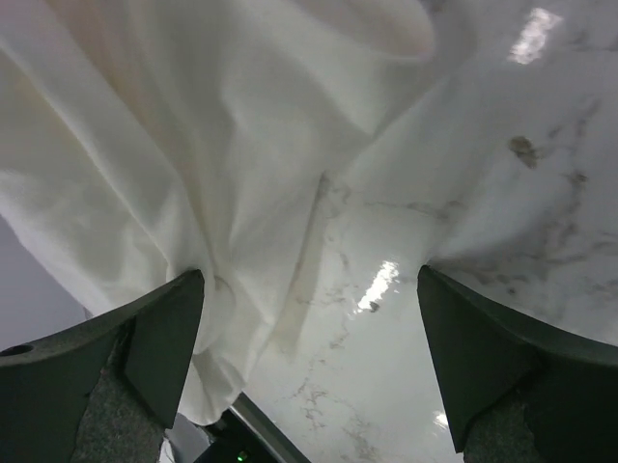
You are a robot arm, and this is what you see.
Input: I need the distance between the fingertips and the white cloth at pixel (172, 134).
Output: 7.5 cm
